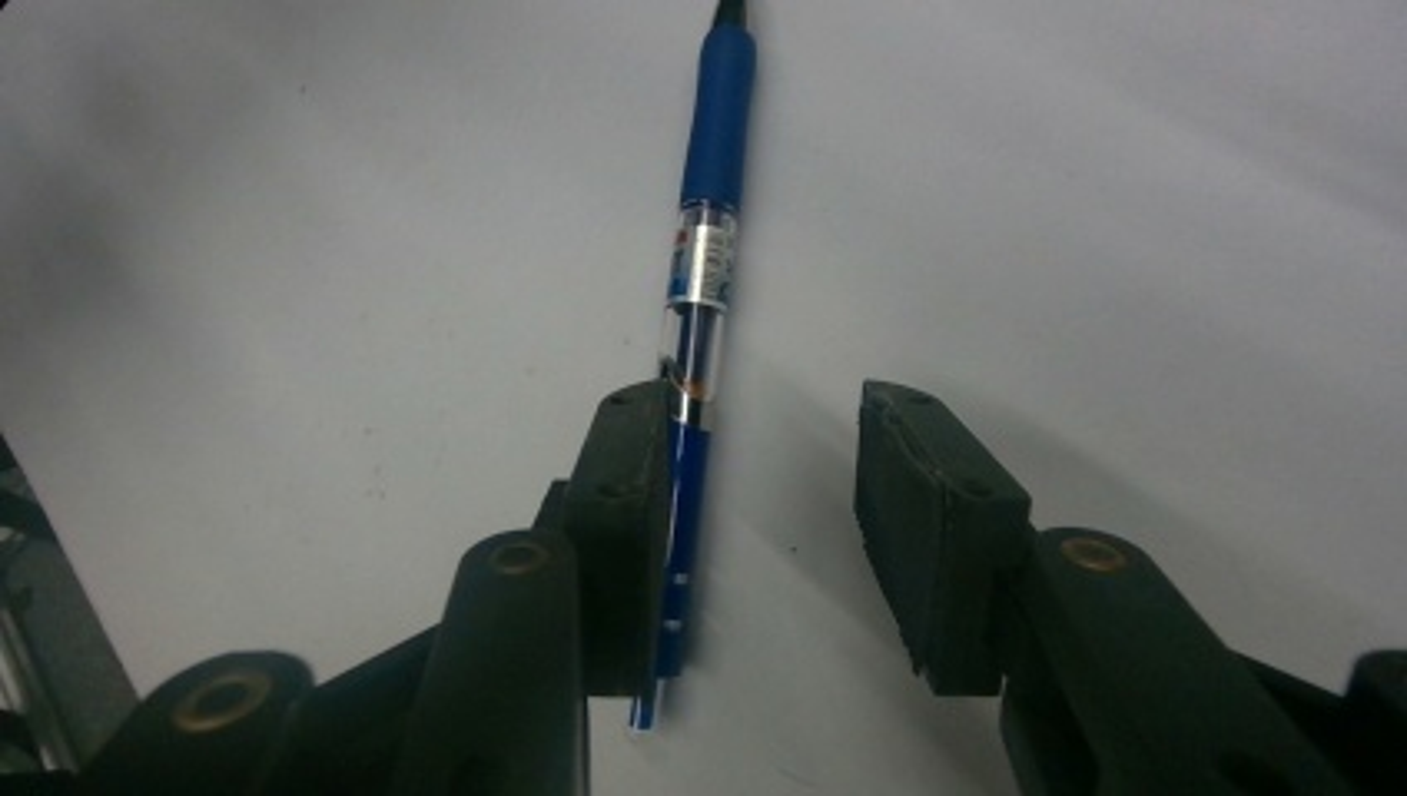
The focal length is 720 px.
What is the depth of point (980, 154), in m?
0.13
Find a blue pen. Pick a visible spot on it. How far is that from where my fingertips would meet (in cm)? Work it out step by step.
Where the fingertips would meet: pixel (759, 439), depth ≈ 11.2 cm
Blue pen: pixel (711, 197), depth ≈ 13.6 cm
Ahead = object depth - fingertip depth = 13.6 - 11.2 = 2.4 cm
Right of the fingertips ≈ -0.7 cm
Down from the fingertips ≈ -4.4 cm
Distance = √(ahead² + right² + down²) = √(2.4² + (-0.7)² + (-4.4)²) = 5.1 cm
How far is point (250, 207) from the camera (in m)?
0.19
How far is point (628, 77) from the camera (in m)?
0.16
